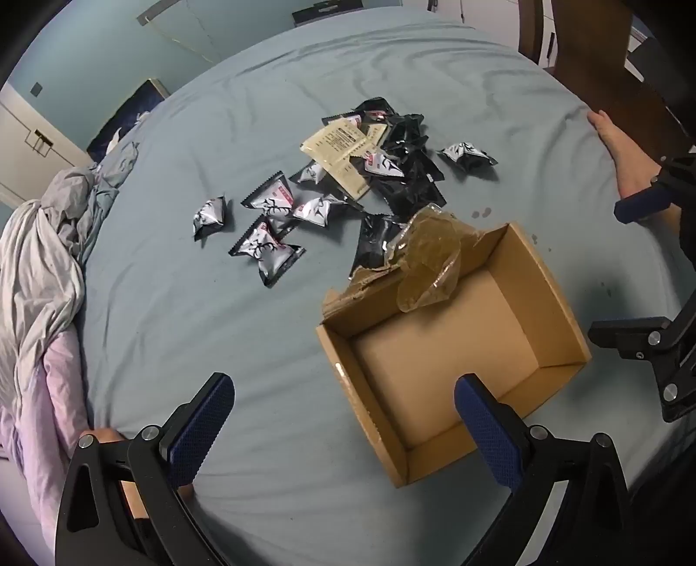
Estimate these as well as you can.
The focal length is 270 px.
Query: depth from camera for the beige sachet at (339, 150)
I need it in m.
Result: About 0.293 metres.
Query: Which is at a greater distance from the camera, point (165, 108) or point (431, 185)?
Result: I'd go with point (165, 108).
Query: Camera-to-point (138, 156) range? I need it in m.
Result: It's roughly 0.500 metres from the lens.
Query: Let me know the depth of point (281, 357). I need it in m.
Result: Approximately 0.267 metres.
